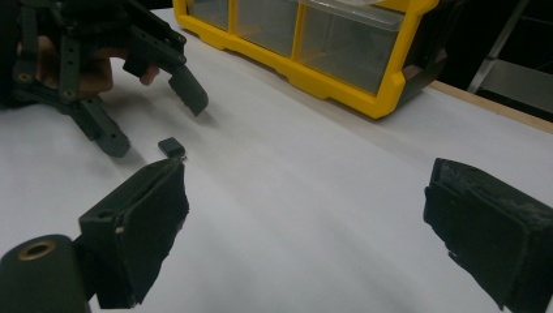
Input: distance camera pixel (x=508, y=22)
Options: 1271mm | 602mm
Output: 1271mm
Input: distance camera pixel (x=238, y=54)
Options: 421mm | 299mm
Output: 421mm
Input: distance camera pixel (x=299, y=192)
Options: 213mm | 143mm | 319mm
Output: 213mm
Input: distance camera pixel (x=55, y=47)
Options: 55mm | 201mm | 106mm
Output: 201mm
